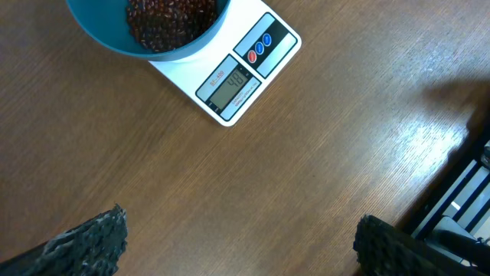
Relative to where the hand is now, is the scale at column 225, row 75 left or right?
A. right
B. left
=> B
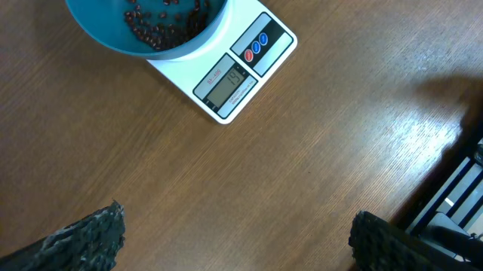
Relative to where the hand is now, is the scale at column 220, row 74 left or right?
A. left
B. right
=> A
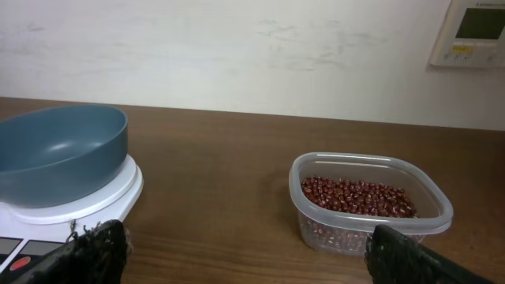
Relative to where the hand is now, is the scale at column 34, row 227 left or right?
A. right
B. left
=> B
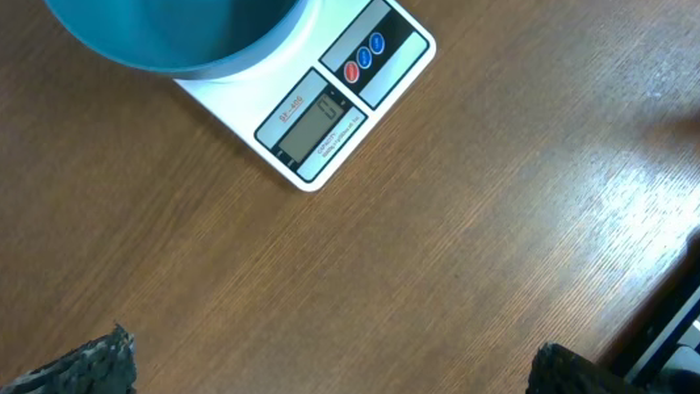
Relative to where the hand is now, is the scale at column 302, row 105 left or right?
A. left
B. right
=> A
